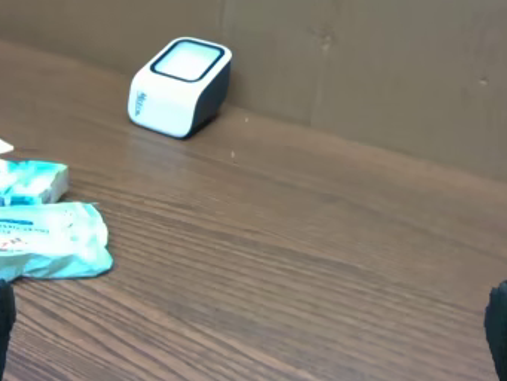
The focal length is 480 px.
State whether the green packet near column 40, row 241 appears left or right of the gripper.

left

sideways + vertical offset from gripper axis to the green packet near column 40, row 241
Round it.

left by 16 cm; down by 15 cm

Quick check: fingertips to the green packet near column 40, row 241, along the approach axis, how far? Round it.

20 cm

